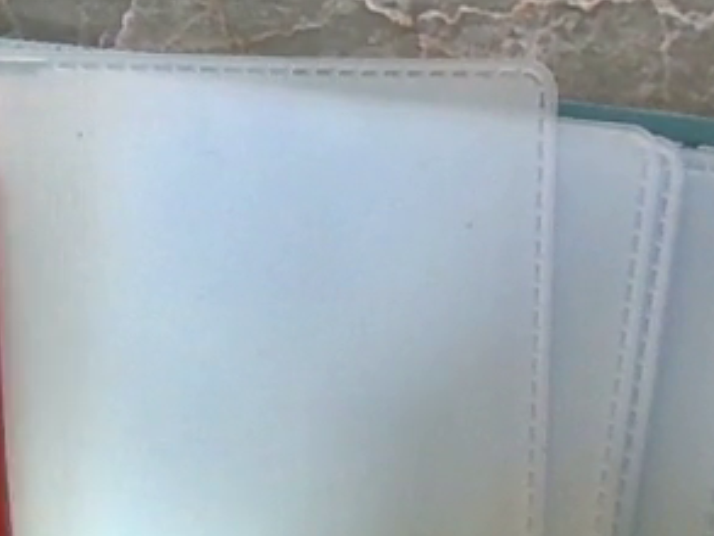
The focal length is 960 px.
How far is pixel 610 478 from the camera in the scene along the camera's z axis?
0.278 feet

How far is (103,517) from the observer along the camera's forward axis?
95 mm

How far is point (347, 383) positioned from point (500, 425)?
15mm

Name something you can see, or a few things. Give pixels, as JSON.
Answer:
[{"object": "clear sleeve", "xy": [269, 395]}]

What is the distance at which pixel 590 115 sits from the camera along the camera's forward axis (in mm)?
89

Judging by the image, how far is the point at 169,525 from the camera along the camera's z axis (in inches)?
3.67

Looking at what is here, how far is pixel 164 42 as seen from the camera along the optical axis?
102mm

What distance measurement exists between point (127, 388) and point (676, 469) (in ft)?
0.172

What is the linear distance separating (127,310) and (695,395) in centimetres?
5.4

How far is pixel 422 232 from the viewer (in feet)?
0.287

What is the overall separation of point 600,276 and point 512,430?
0.053 ft

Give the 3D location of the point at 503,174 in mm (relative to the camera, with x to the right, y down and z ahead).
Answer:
(13, -8, 87)

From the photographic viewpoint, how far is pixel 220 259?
9.2 centimetres

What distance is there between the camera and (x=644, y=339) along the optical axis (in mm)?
84

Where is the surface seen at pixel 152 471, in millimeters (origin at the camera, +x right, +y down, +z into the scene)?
(-20, 20, 93)
